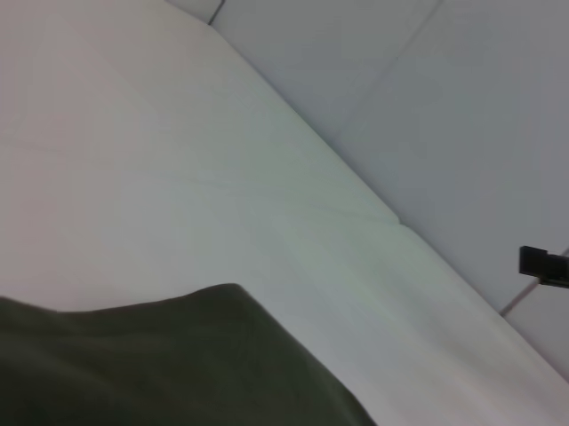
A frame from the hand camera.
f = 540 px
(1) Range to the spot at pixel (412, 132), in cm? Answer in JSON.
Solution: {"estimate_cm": 84.3}
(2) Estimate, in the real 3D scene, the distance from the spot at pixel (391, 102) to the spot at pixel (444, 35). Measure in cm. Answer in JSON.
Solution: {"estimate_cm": 12.4}
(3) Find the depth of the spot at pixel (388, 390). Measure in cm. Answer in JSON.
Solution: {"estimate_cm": 38.0}
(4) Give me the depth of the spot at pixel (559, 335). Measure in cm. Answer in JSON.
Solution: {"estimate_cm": 70.6}
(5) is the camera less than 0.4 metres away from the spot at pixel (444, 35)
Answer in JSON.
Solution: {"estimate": false}
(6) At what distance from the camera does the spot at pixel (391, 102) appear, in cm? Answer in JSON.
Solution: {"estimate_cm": 86.9}
